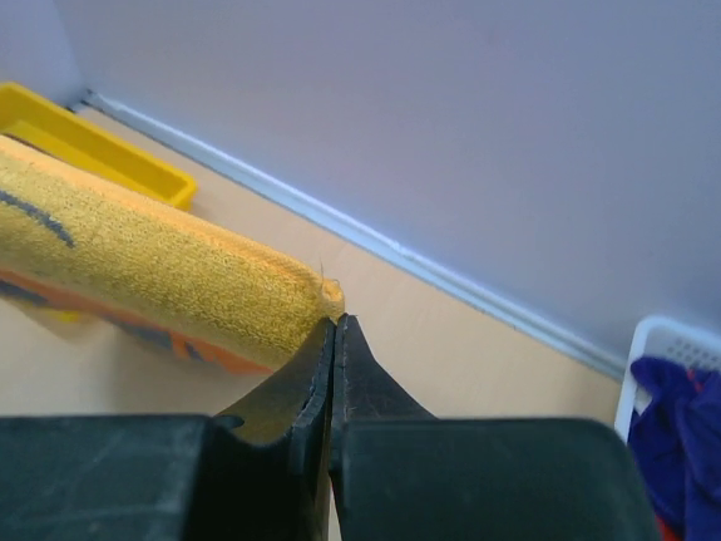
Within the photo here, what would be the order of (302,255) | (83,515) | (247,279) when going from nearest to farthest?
(83,515) → (247,279) → (302,255)

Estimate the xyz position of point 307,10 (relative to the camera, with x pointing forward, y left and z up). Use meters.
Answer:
(0.534, 0.058, 0.284)

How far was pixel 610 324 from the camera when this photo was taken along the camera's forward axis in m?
0.632

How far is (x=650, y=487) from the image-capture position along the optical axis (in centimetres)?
47.7

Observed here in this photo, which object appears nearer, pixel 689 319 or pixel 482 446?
pixel 482 446

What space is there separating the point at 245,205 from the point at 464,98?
0.361 meters

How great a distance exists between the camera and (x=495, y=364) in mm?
621

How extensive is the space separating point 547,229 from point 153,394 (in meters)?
0.483

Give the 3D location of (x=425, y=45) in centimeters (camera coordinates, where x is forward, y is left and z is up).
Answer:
(49.7, -6.6, 22.7)

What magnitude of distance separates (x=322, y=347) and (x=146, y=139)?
0.809m

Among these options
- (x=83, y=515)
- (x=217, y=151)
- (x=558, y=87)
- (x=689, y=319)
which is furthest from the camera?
(x=217, y=151)

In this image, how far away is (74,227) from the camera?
0.154 metres

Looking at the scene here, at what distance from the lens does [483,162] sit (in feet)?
1.835

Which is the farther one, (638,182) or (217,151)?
(217,151)

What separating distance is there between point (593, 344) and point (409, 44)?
1.459ft

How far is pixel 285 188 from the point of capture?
75.8cm

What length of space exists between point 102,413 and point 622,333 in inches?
24.52

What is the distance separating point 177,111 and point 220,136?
0.085 meters

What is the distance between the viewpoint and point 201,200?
28.56 inches

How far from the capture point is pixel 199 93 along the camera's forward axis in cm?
71.8

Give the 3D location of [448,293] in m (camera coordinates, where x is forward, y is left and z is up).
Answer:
(0.683, -0.120, -0.031)

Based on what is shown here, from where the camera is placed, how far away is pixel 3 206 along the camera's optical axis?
153mm

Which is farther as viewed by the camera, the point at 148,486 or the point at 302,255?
the point at 302,255
